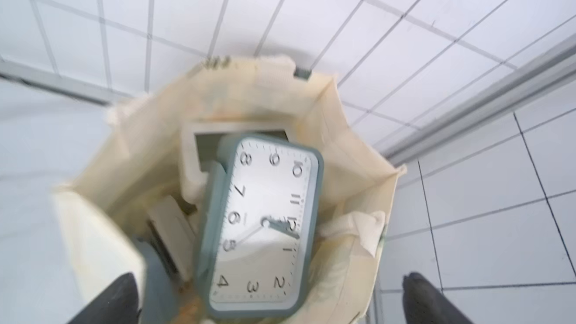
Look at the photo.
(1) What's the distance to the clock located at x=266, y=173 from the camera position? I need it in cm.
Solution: 26.7 cm
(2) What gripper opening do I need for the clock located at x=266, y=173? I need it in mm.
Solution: 103 mm
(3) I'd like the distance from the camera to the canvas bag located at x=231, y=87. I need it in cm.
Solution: 29.7 cm
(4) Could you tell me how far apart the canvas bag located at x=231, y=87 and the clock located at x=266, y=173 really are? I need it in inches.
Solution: 3.5 in
